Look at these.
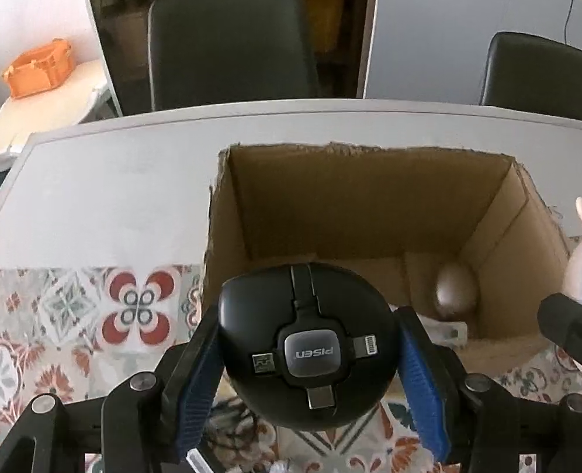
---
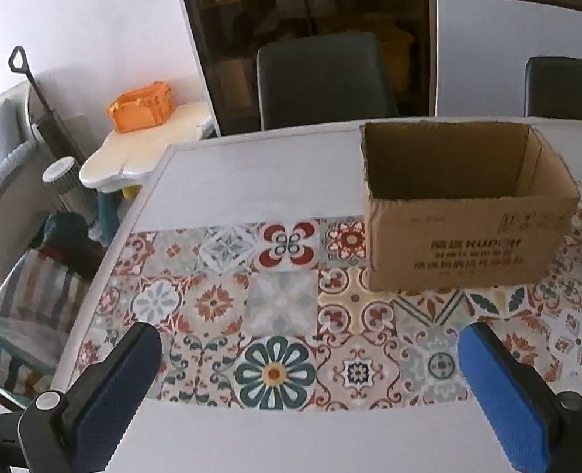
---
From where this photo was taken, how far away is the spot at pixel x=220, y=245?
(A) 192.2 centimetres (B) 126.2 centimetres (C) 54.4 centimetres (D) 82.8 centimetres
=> C
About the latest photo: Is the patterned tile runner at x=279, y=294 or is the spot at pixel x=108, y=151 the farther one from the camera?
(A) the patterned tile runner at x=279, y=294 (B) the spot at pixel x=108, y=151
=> B
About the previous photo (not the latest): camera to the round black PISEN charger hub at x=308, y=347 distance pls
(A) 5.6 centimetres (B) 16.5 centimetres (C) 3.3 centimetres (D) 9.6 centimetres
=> D
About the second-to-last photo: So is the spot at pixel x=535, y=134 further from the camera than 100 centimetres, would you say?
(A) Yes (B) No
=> B
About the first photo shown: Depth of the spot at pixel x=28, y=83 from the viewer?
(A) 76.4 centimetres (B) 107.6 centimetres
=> B
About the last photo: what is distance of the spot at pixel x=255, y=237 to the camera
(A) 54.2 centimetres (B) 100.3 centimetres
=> A
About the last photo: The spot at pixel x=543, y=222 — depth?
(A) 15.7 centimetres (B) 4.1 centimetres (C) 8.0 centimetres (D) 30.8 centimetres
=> D
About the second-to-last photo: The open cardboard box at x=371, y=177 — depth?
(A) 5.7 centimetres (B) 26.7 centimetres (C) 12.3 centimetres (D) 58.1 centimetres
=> B
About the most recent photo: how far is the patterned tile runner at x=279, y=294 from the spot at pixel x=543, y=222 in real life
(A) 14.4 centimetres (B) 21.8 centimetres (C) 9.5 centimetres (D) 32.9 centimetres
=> D
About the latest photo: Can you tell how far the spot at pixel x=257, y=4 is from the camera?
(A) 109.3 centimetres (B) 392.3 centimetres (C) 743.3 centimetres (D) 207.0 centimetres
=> A
